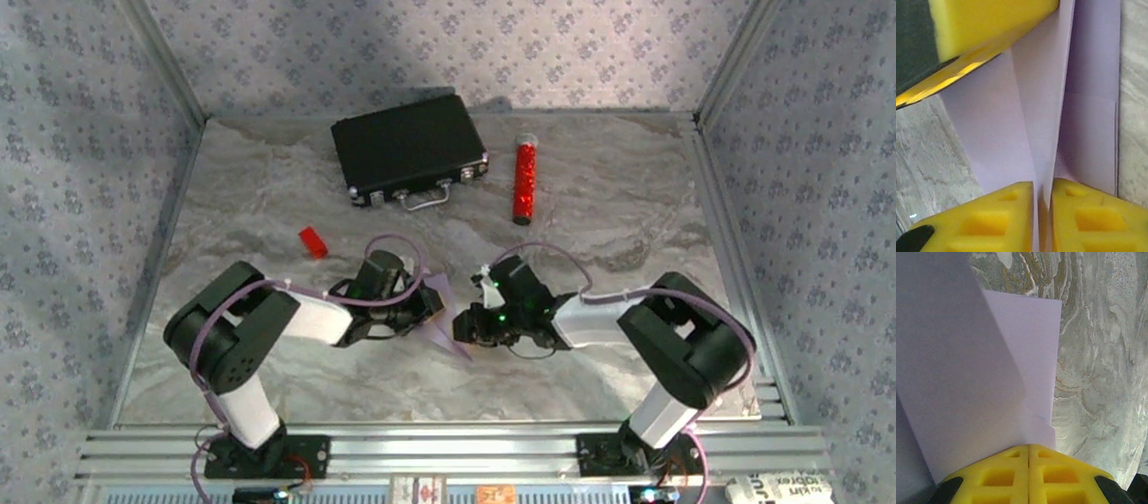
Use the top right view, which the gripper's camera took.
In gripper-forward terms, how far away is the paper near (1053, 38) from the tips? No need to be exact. 1 inch
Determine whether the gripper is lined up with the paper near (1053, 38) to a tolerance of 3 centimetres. no
